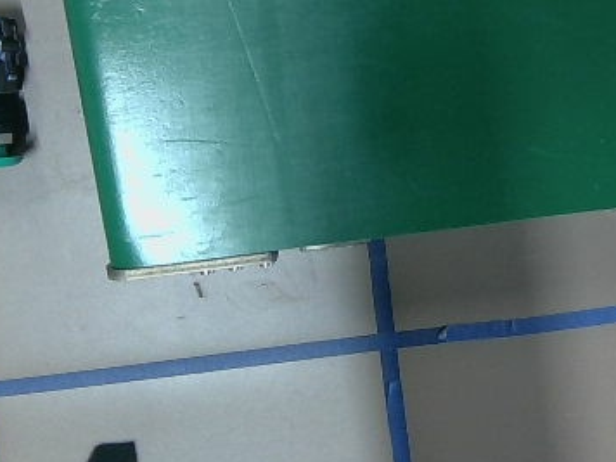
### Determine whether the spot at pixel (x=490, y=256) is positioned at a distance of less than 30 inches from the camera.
Yes.

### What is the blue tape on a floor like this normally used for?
It is normally used to mark out lines or areas.

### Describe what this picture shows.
A view from above shows a shiny, scuffed green surface over a pale grey floor marked with crossing strips of blue tape, with dark objects partly visible at the left and bottom edges.

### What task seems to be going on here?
No clear task can be made out, as the camera is just looking down at a green surface and a taped floor.

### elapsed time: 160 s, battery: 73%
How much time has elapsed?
160 seconds

